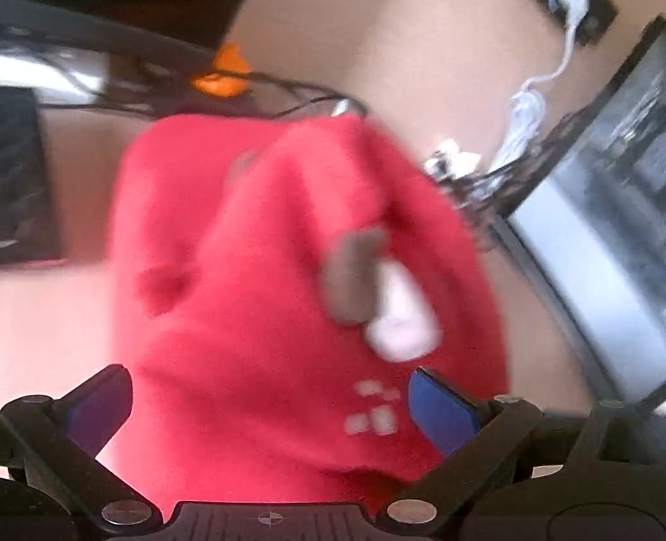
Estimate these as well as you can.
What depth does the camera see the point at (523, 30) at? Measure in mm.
about 506 mm
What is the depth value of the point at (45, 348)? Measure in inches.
about 7.5 in
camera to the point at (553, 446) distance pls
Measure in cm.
about 8.7 cm
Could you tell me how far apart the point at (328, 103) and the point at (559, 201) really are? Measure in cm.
about 33.7 cm
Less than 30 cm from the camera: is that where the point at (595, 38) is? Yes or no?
no
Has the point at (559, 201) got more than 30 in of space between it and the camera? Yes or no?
no
